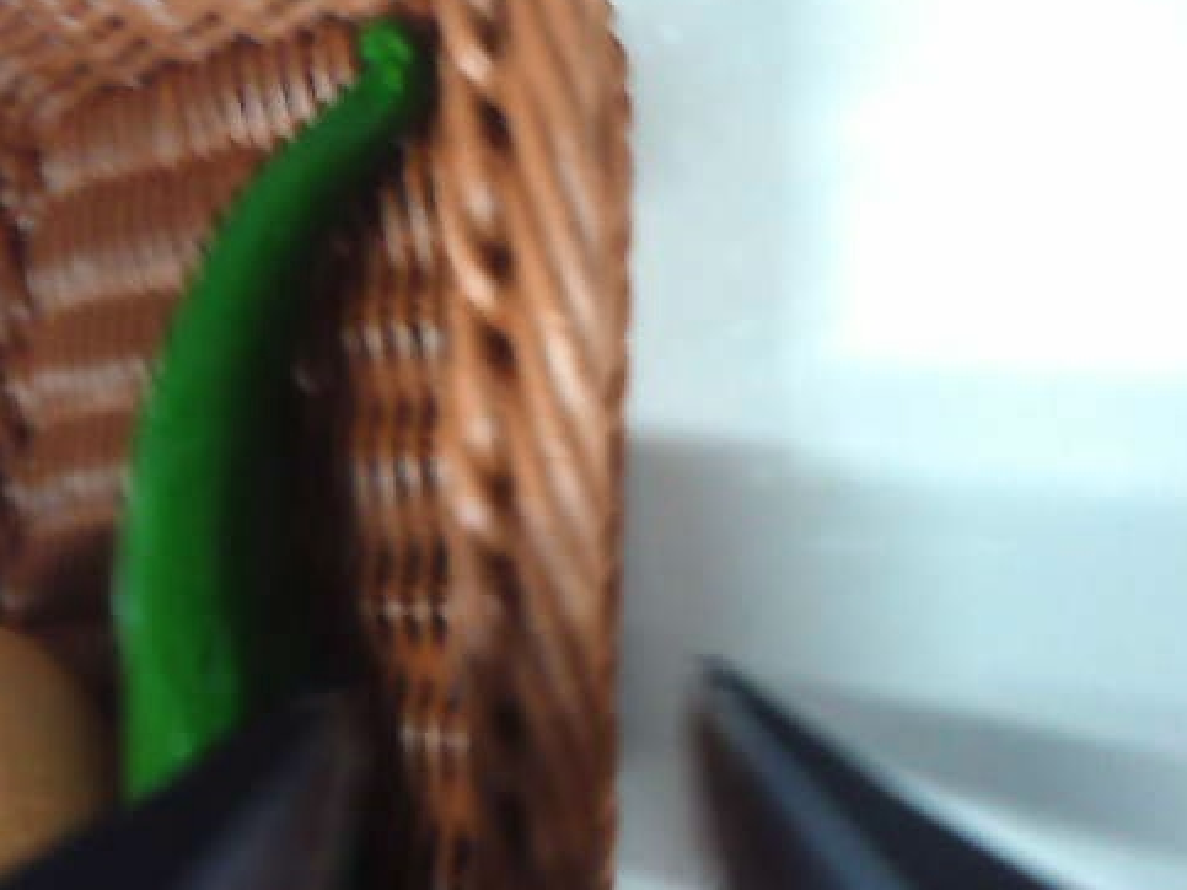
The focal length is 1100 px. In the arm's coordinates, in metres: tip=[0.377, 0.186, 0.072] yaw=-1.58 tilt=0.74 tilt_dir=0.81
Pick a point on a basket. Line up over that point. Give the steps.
Basket: at (6, 94)
Where the gripper would land: (534, 739)
Error right in the image ~ -0.141 m
Error up in the image ~ 0.116 m
Image right, in the arm's axes = (cos(yaw), sin(yaw)) = (cos(-1.58), sin(-1.58)) = (-0.009, -1.000)
Image up, in the arm's axes = (-sin(yaw), cos(yaw)) = (1.000, -0.009)
Move = error right * image right + error up * image up = -0.141 * (-0.009, -1.000) + 0.116 * (1.000, -0.009) = (0.117, 0.140) m
New position = tip + move = (0.377, 0.186) + (0.117, 0.140) = (0.494, 0.326) m
Length of the move = sqrt(0.117**2 + 0.140**2) = 0.182 m
Already lined up (within 0.02 m)? 0.182 >= 0.02, so no
